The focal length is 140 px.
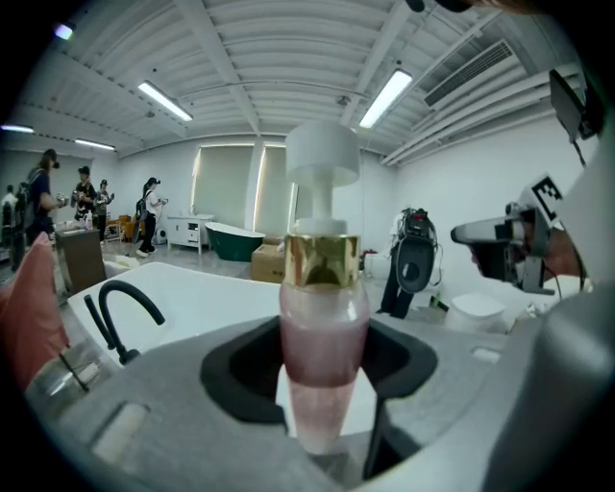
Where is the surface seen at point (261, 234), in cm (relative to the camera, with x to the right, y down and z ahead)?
(-103.0, -14.7, 272.2)

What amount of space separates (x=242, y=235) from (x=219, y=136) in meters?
2.561

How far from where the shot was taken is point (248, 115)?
1.901 meters

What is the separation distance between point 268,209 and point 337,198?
157.4 centimetres

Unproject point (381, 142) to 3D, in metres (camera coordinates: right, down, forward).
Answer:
(1.468, -2.227, 2.704)

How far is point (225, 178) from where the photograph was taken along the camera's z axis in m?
2.846

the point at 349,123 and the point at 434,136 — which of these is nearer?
the point at 434,136

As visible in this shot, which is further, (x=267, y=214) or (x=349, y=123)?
(x=267, y=214)

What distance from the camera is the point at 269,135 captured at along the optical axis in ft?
8.918

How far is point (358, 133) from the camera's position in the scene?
2512 mm

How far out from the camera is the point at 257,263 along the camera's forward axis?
70.10 inches

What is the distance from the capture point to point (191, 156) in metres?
2.574

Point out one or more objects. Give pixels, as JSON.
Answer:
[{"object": "bottle", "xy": [325, 332]}]

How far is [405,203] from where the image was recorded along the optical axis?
2.837 m

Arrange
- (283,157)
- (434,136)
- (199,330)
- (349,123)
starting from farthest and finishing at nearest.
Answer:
1. (283,157)
2. (349,123)
3. (434,136)
4. (199,330)

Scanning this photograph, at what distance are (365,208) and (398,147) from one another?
1.638 meters

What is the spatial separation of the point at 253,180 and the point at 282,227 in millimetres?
1232

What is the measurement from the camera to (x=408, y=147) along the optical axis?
210.4 centimetres
